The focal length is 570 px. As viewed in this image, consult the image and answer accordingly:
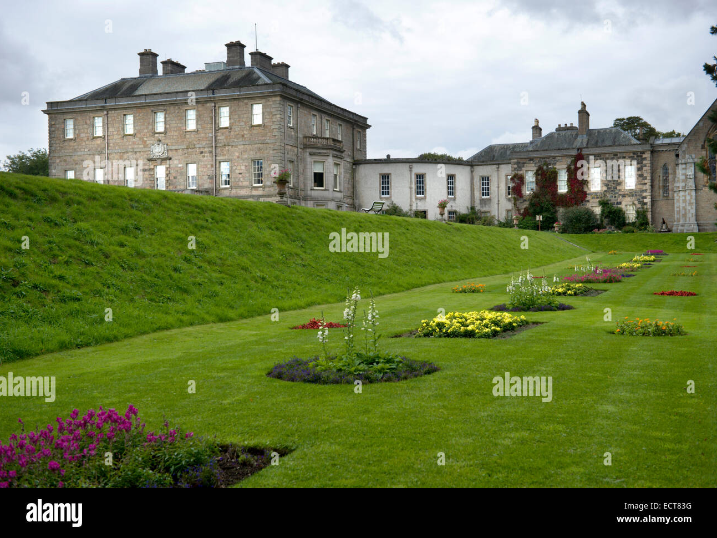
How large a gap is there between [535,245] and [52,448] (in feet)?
144

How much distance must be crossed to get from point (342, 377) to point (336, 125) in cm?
4923

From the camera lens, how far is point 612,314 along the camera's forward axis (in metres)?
16.9

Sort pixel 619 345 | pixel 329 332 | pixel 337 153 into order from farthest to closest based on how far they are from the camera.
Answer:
1. pixel 337 153
2. pixel 329 332
3. pixel 619 345

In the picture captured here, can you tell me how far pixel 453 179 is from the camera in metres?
63.5

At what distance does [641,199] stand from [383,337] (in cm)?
5685

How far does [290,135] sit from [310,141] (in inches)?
99.2

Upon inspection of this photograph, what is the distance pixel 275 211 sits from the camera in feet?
97.3

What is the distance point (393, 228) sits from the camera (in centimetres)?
3625

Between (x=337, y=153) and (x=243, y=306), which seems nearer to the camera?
(x=243, y=306)

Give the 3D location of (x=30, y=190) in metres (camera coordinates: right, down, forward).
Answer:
(-11.21, -2.68, 19.63)

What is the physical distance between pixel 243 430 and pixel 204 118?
46.4m

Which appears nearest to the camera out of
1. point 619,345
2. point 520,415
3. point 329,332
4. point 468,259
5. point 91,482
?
point 91,482

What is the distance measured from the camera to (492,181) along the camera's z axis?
66054 mm

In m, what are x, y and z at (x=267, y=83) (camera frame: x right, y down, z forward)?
(-7.57, -15.35, 47.57)

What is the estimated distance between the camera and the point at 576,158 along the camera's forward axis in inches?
2508

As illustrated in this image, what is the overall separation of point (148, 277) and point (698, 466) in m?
16.7

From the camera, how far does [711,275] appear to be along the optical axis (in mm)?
27397

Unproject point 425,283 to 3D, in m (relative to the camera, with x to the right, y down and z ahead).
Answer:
(3.40, 0.72, 29.37)

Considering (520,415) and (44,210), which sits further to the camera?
(44,210)

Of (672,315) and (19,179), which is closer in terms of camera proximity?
(672,315)

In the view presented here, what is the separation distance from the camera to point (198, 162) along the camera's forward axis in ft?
163

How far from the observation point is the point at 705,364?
10.1 meters
